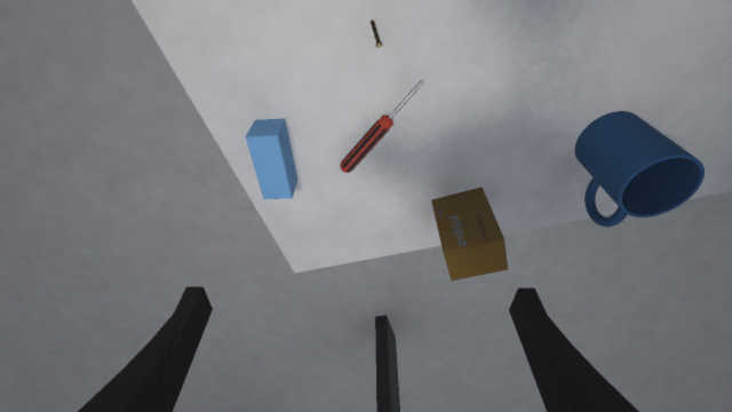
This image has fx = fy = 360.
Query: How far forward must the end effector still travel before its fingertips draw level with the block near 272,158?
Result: about 0.25 meters
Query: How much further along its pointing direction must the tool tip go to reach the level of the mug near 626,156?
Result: about 0.22 meters
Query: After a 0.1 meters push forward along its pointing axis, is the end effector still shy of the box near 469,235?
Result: yes
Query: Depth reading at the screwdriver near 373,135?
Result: about 0.37 meters
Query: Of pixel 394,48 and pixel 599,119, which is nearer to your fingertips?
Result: pixel 394,48
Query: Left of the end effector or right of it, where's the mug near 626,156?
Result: right
